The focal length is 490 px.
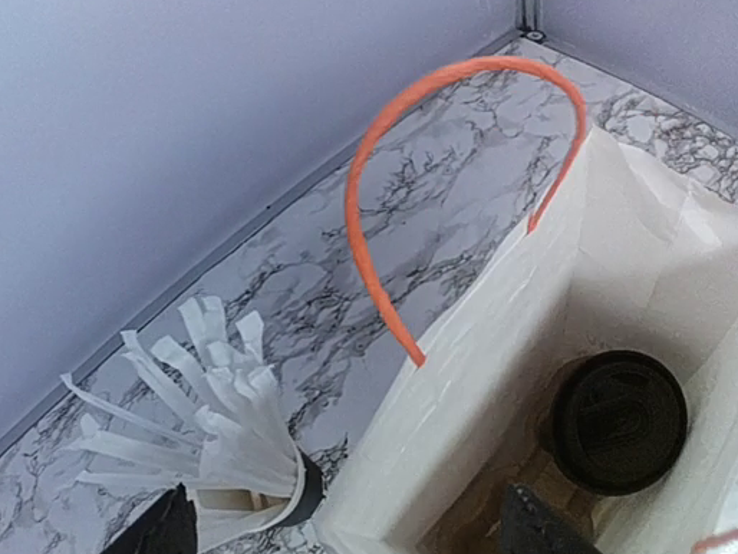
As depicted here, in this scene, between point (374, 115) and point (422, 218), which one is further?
point (374, 115)

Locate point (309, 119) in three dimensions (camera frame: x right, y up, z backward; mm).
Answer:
(-74, 199, -589)

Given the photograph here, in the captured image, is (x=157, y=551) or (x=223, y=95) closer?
(x=157, y=551)

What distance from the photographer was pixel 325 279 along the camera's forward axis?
0.532 metres

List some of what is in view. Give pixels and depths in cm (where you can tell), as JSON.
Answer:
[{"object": "small black paper cup", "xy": [619, 421], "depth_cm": 25.8}, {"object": "bag", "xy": [506, 297]}]

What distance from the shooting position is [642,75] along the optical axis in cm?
62.2

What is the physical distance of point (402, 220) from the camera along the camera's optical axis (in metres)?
0.551

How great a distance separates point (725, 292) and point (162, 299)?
580mm

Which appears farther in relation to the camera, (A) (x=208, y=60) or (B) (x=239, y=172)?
(B) (x=239, y=172)

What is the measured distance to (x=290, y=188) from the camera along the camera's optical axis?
624 millimetres

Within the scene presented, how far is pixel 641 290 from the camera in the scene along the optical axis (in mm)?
265

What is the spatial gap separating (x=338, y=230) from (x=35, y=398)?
0.471 metres

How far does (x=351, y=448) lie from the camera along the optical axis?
1.398 ft

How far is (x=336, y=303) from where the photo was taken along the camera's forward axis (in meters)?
0.512

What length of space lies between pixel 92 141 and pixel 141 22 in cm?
13.0

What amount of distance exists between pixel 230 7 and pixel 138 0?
100 mm

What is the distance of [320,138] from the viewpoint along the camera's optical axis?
24.40 inches

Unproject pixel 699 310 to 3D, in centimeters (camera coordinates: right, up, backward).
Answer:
(19.9, -2.1, -24.5)
